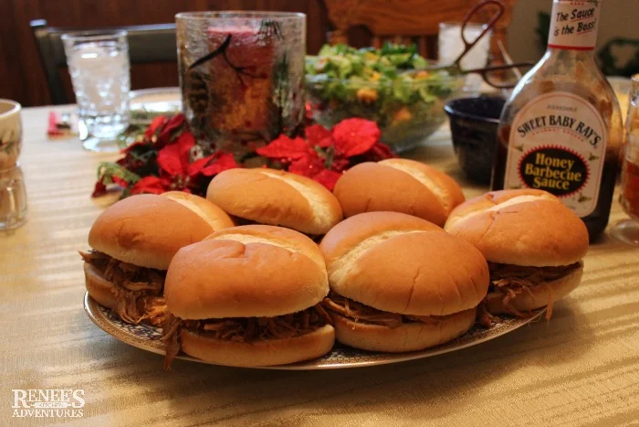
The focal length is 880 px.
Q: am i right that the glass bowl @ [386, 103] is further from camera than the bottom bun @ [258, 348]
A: yes
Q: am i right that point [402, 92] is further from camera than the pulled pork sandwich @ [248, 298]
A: yes
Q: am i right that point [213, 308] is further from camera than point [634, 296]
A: no
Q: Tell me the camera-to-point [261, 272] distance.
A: 543 mm
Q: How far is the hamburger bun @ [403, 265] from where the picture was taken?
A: 562 mm
